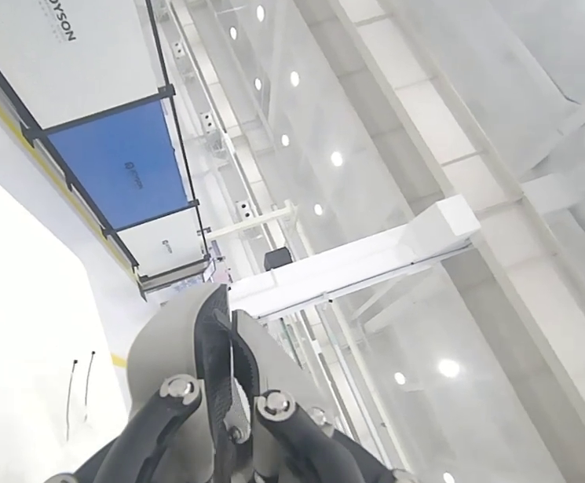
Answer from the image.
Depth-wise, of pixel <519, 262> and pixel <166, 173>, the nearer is pixel <166, 173>.
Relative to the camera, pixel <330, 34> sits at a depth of 446 cm.
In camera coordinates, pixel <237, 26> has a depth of 555 cm.
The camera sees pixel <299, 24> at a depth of 465 cm.
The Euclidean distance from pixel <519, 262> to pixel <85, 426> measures 328 cm.
